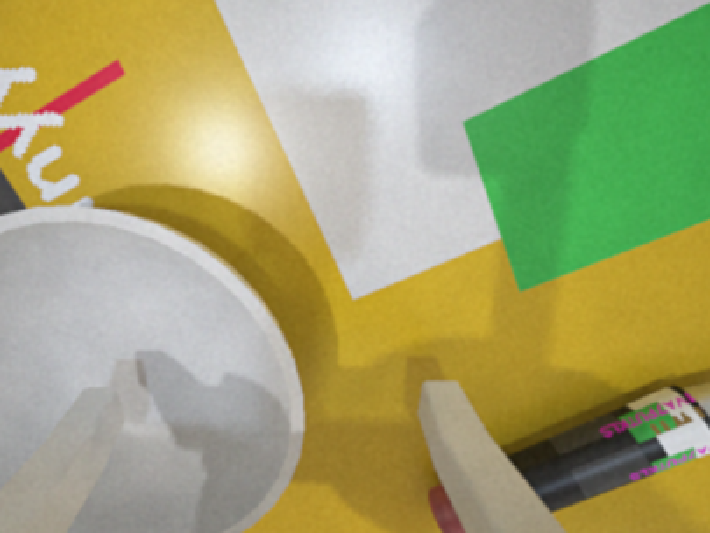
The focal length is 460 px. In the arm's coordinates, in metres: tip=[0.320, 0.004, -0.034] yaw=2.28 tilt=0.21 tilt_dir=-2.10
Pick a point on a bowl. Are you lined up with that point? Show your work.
Bowl: pixel (125, 332)
Where the gripper would land: (271, 390)
Offset right in the picture ≈ -0.043 m
Offset up in the picture ≈ 0.012 m
Picture right, in the arm's axes = (cos(yaw), sin(yaw)) = (cos(2.28), sin(2.28)) = (-0.651, 0.759)
Picture up, in the arm's axes = (-sin(yaw), cos(yaw)) = (-0.759, -0.651)
Move = offset right × picture right + offset up × picture up = -0.043 × (-0.651, 0.759) + 0.012 × (-0.759, -0.651) = (0.019, -0.040) m
Goal = tip + move = (0.320, 0.004) + (0.019, -0.040) = (0.339, -0.036) m
Distance to move = √(0.019² + (-0.040)²) = 0.044 m
Lined up (within 0.02 m)? 0.044 ≥ 0.02, so no
